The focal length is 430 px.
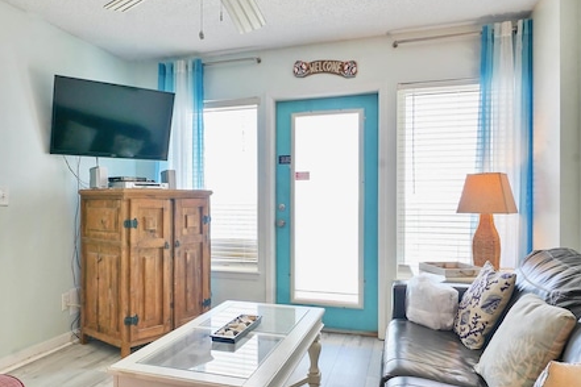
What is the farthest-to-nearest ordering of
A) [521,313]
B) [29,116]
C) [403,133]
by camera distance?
[403,133], [29,116], [521,313]

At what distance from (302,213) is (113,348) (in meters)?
1.91

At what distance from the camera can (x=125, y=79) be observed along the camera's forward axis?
4.10 meters

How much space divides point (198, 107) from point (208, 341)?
248cm

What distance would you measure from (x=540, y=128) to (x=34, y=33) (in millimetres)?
3645

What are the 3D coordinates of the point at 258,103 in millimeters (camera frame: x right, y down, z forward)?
(-297, -814, 3908)

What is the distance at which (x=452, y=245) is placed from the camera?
141 inches

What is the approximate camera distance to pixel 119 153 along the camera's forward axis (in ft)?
11.2

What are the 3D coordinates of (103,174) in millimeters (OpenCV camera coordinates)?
(-1515, -155, 3340)

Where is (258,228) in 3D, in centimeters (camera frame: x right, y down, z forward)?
(-29, 32, 388)

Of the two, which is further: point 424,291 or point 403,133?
point 403,133

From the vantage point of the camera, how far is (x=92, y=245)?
3.19 meters

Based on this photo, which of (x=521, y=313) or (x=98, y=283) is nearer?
(x=521, y=313)

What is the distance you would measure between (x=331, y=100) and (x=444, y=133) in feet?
3.15

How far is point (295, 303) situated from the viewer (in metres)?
3.89

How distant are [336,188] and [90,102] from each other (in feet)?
7.05

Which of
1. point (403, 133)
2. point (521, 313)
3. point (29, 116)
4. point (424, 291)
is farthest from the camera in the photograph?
point (403, 133)

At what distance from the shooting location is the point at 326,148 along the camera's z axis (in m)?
3.86

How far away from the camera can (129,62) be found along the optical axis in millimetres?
4146

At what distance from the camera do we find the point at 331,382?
271cm

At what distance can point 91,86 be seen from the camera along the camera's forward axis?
3189mm

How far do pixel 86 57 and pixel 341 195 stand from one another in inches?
98.9

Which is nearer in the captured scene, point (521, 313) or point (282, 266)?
point (521, 313)
